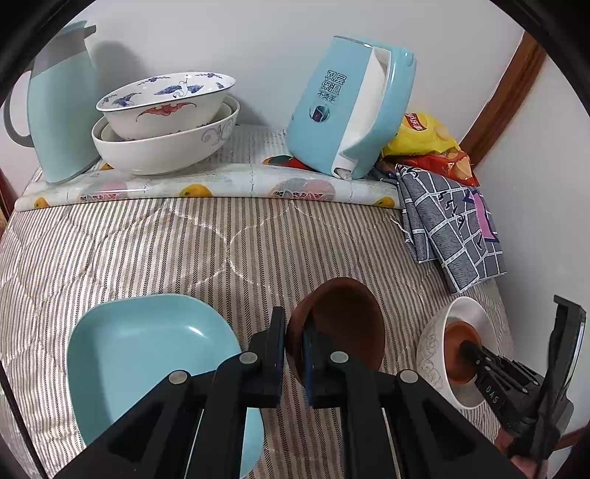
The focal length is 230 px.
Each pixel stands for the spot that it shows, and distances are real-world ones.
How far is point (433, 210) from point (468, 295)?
0.162 m

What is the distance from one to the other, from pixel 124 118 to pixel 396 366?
0.372 metres

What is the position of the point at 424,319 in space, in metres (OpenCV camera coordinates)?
(0.162, 0.077, 0.233)

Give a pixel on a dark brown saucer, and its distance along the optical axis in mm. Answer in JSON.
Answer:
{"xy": [343, 324], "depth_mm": 136}

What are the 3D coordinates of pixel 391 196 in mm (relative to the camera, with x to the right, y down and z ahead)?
(141, -83, 289)

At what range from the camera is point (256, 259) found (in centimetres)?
21.8

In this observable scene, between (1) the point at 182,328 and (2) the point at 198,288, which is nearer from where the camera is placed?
(1) the point at 182,328

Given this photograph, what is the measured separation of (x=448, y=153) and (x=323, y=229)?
0.305m

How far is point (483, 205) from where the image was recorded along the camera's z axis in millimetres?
319

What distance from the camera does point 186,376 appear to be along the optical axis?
0.065 m

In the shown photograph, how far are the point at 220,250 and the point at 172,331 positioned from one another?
9.3 centimetres

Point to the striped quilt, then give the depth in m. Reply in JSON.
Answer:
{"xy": [148, 240], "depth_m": 0.196}

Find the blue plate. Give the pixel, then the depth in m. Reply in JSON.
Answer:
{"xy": [148, 354], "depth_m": 0.135}

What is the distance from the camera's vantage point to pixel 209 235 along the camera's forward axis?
0.217 meters

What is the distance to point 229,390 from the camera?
60mm

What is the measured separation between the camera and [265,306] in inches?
7.73

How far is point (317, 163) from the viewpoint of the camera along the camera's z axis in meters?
0.289

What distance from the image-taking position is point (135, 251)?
186 millimetres

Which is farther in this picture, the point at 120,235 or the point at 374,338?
the point at 120,235
